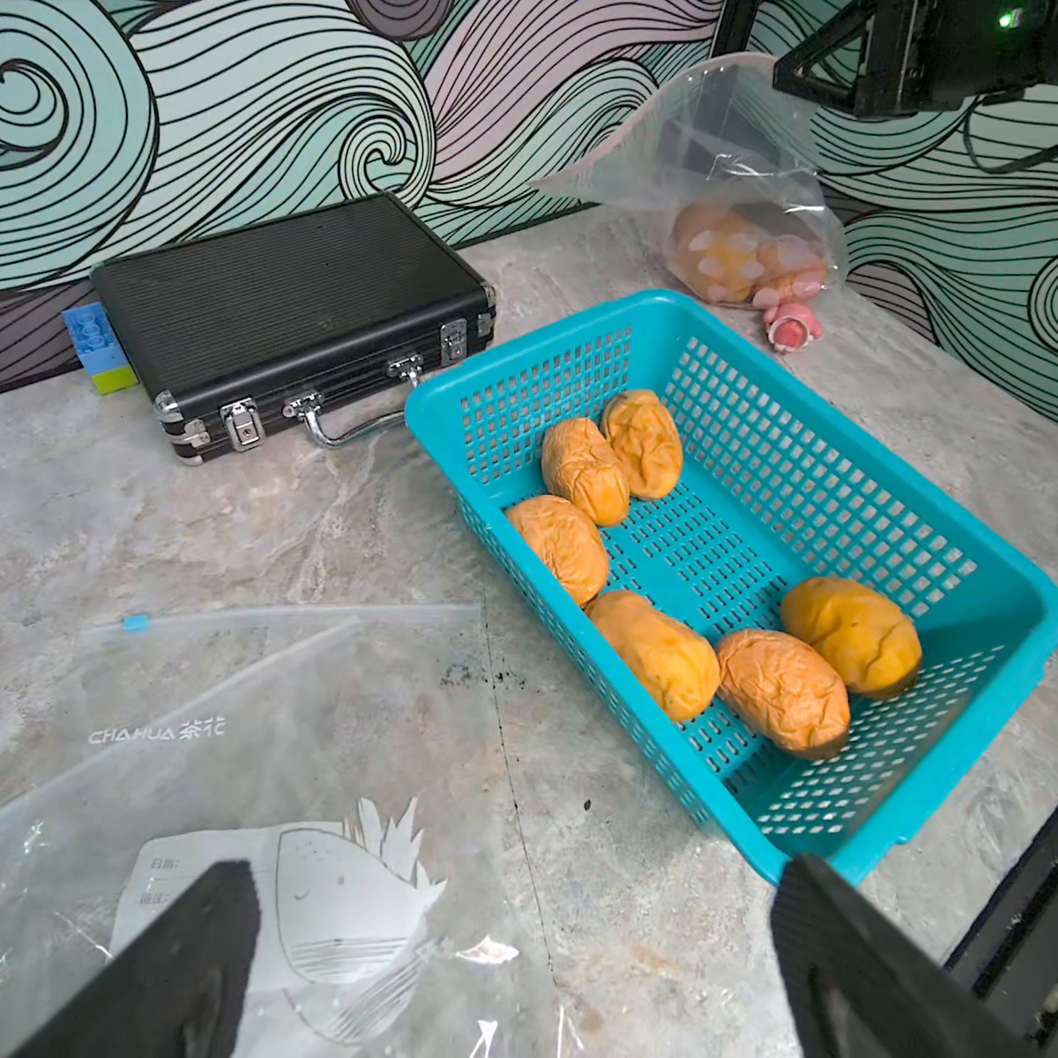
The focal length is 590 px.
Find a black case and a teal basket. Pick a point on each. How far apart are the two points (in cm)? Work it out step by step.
Black case: at (270, 321), depth: about 49.1 cm
Teal basket: at (793, 501), depth: about 45.3 cm
Difference across the image: about 43.9 cm
Depth difference = 49.1 - 45.3 = 3.8 cm
Total distance = sqrt(difference across the image^2 + depth difference^2) = sqrt(43.9^2 + 3.8^2) = 44.1 cm
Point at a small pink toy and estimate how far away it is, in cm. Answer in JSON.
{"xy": [793, 324], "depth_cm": 61.6}
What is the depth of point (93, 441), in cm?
48.8
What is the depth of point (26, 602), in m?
0.41
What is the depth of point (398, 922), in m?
0.32
